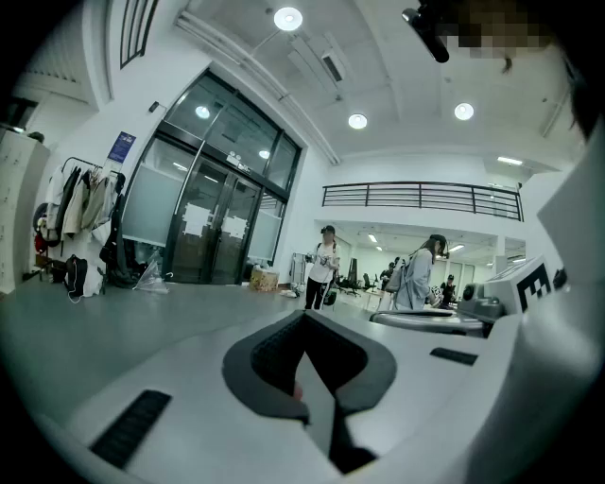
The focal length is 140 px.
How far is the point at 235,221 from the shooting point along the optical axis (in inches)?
115.77

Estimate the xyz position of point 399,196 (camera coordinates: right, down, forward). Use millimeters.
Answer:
(2679, -1231, 3399)

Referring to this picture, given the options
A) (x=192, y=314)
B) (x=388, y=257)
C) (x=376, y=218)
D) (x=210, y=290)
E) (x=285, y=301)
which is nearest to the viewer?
(x=192, y=314)

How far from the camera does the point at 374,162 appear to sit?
400.8 cm

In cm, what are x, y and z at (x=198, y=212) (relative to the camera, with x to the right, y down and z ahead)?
(-192.9, -53.3, 230.2)

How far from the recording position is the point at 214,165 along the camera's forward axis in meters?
2.375

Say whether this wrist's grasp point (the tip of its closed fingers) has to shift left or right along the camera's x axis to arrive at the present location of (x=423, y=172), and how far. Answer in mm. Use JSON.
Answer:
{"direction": "right", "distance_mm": 3393}

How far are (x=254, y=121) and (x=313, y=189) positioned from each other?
8.550ft

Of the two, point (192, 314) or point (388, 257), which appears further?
point (388, 257)

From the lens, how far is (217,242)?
2.647 meters

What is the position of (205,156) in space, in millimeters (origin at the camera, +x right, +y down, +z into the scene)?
(-1859, -1625, 2200)

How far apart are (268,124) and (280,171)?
1.419 meters

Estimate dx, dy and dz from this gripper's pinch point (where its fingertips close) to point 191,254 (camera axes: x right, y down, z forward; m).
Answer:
(-2.069, 0.210, 2.150)

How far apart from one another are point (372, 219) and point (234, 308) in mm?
3822

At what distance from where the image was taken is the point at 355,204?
4091 mm

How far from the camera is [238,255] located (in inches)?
120.95

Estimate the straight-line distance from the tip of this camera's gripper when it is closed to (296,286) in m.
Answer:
3.929

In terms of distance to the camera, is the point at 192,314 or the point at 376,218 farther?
the point at 376,218

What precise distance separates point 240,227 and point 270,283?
1.487m

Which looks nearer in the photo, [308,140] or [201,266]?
[201,266]

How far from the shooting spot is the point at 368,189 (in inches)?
154.31

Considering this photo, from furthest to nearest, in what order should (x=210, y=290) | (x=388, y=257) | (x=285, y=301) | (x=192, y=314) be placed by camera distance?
(x=388, y=257) → (x=285, y=301) → (x=210, y=290) → (x=192, y=314)

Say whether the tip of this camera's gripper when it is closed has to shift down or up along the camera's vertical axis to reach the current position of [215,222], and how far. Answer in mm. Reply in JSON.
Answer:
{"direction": "up", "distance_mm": 414}

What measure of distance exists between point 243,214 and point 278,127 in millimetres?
2826

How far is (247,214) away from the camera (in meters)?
3.147

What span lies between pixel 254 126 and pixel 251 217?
2.417m

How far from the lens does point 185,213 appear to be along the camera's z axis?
83.07 inches
